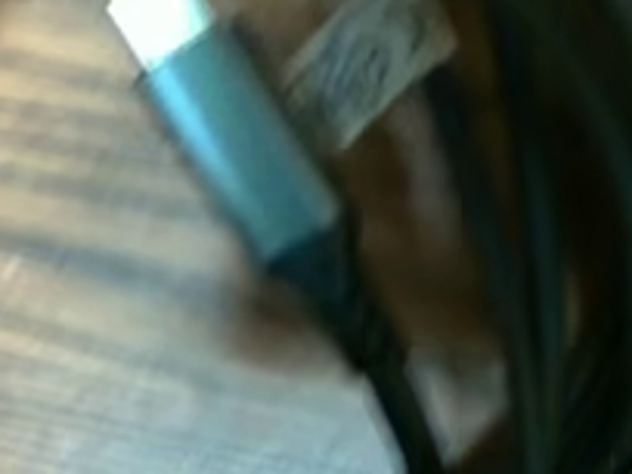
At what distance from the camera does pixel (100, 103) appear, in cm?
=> 11.7 cm
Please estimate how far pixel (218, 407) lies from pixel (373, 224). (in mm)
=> 30 mm
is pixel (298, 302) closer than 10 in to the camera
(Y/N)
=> Y
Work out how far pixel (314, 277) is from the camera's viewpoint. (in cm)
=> 9.7 cm
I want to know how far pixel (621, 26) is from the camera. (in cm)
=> 9.0 cm
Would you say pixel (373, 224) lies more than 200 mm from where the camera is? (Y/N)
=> N
